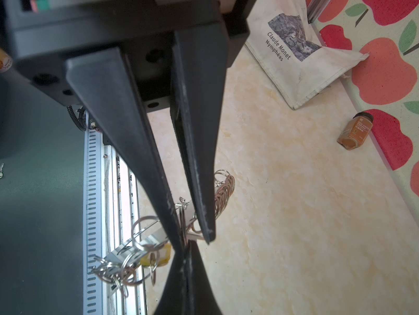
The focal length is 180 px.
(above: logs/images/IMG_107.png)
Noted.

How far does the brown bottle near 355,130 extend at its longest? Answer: ~11.6 cm
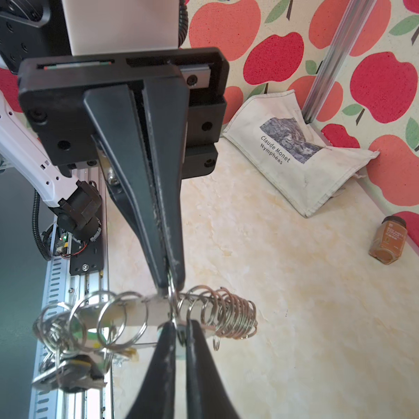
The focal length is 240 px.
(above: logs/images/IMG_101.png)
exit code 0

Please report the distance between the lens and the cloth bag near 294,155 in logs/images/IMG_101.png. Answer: ~61.5 cm
